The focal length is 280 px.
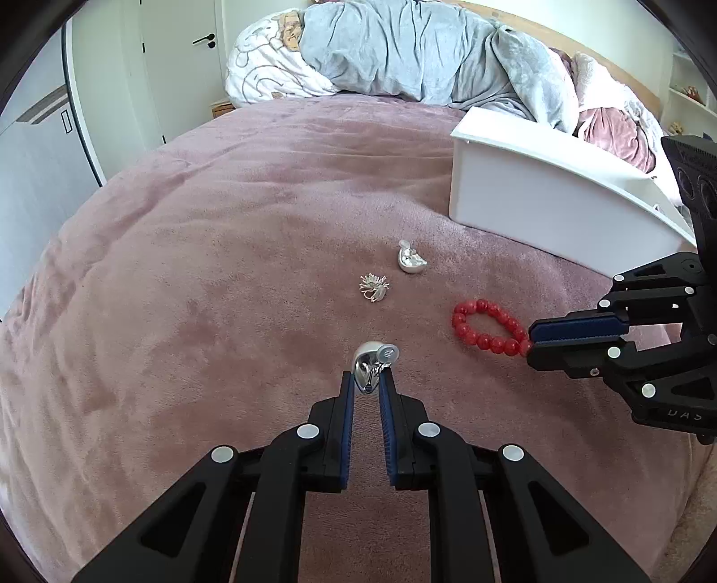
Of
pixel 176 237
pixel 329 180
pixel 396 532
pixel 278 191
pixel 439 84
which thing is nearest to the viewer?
pixel 396 532

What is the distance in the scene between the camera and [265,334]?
17.1 centimetres

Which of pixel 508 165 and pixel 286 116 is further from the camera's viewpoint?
pixel 286 116

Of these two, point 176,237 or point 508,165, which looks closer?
point 508,165

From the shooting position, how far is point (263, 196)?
272mm

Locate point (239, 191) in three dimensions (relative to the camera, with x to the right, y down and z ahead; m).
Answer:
(-0.140, -0.137, 0.276)

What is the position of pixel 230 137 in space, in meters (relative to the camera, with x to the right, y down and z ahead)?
(-0.241, -0.319, 0.393)

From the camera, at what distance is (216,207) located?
0.835 feet

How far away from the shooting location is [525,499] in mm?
47

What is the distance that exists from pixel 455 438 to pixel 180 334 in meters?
0.18

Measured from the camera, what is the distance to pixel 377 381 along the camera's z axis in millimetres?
119

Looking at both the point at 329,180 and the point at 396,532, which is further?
the point at 329,180

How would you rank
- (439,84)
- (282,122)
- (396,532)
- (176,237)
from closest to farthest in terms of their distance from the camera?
(396,532) < (176,237) < (282,122) < (439,84)

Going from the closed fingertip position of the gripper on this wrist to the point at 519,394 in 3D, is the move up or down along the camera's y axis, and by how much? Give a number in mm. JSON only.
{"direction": "down", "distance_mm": 19}

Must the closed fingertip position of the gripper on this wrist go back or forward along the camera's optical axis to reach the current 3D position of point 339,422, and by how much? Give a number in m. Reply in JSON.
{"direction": "back", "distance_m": 0.044}

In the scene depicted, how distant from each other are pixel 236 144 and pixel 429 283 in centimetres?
41.0

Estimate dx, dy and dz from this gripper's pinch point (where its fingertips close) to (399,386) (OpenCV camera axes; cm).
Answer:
(2.2, 1.0, 2.3)

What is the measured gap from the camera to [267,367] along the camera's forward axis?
0.520ft

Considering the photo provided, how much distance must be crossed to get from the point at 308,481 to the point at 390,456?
0.083 feet

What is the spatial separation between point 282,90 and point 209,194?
622mm

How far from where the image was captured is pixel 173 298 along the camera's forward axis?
181 mm

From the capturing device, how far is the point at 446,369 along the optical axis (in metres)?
0.16

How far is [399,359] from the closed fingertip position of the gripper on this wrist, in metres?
0.04

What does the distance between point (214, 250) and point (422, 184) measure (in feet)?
0.81

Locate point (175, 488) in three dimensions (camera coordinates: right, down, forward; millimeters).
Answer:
(-49, 47, 49)

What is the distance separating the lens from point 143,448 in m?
0.11

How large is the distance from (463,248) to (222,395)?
0.728 feet
